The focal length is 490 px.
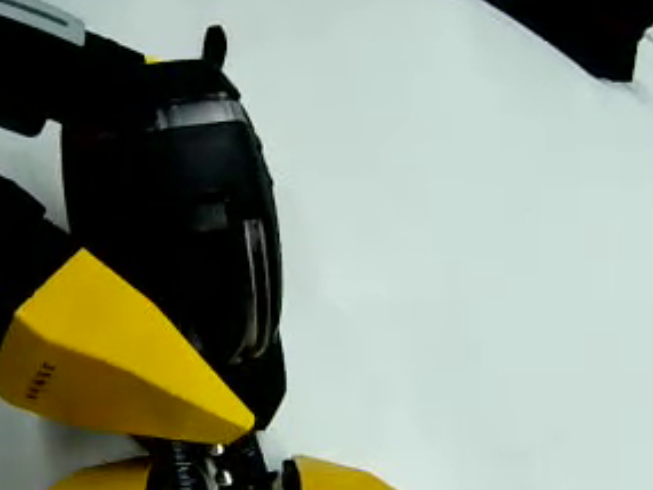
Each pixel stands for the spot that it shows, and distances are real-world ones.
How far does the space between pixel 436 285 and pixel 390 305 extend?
23 mm

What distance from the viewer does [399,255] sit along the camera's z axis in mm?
196

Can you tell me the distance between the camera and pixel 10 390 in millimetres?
73

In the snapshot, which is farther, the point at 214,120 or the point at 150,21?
the point at 150,21

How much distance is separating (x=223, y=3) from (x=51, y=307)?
13.16 inches

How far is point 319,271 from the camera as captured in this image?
183 mm

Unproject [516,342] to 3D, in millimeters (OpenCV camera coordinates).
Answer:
(76, 38, 179)

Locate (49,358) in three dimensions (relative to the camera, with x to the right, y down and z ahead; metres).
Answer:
(-0.045, 0.020, 0.070)

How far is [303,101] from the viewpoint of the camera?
0.842 ft

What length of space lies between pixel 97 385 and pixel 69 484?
0.03 metres

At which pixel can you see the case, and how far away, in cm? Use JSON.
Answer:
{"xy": [184, 200], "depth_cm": 9.1}

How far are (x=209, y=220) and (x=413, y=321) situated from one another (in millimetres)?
106

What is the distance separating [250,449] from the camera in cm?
12.2

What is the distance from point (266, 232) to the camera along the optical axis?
0.315 feet

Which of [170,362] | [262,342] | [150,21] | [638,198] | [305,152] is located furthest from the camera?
[150,21]

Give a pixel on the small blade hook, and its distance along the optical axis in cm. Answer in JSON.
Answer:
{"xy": [218, 479], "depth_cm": 11.5}

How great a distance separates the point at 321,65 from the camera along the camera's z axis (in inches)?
11.38

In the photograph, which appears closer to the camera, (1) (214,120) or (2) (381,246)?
(1) (214,120)

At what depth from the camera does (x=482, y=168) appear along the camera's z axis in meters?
0.25
